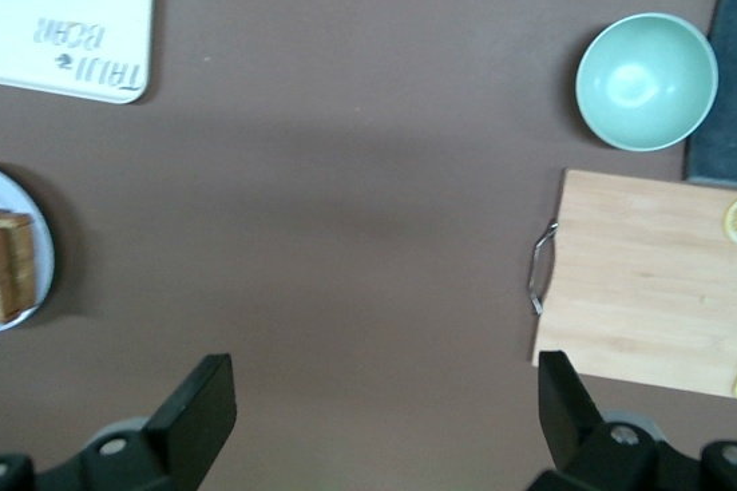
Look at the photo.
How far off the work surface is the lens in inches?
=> 23 in.
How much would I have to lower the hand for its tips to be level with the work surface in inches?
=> 17 in.
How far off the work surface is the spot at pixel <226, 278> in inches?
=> 0 in.
